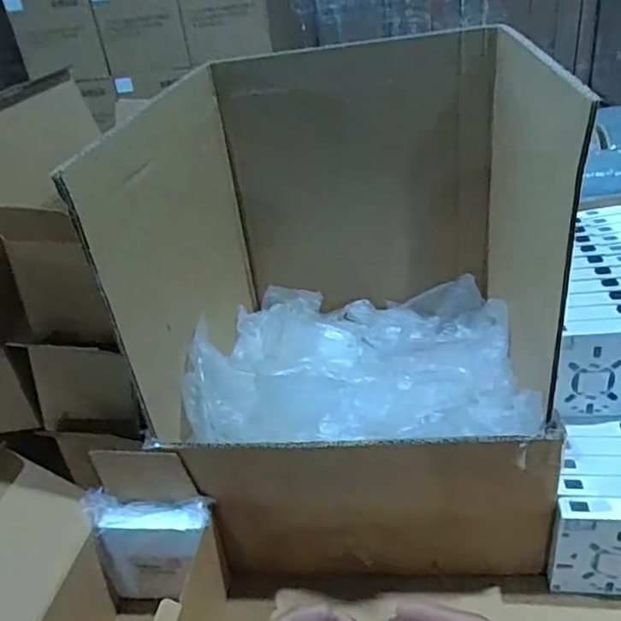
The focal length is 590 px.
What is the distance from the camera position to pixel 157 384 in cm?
45.1

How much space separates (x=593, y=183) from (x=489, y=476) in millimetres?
2177

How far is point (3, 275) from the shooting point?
1.535 feet

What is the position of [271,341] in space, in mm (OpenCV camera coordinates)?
(-39, 31, 581)

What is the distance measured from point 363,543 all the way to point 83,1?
8.678 feet

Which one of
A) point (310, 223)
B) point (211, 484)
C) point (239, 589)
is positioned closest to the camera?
point (211, 484)

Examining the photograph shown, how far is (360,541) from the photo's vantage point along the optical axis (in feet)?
1.550

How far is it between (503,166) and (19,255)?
0.464 m

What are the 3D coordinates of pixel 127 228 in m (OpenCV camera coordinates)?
(-0.127, -0.056, 0.405)

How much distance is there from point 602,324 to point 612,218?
20.5 centimetres

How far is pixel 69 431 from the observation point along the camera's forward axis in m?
0.535

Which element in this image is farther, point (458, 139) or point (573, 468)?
point (458, 139)

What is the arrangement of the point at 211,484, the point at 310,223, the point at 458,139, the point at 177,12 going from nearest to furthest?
the point at 211,484, the point at 458,139, the point at 310,223, the point at 177,12

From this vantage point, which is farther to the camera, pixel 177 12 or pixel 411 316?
pixel 177 12

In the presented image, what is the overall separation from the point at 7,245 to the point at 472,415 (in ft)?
1.256

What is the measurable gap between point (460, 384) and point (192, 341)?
0.232 meters

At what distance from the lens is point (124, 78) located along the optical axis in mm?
2510

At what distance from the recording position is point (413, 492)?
45.0 centimetres

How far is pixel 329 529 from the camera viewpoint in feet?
1.536

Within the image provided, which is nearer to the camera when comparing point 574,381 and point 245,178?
point 574,381

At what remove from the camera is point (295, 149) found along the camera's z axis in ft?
2.019

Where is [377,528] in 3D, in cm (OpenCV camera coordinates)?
(5.3, 17.3, 46.7)

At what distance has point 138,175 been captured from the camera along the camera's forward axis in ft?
1.376
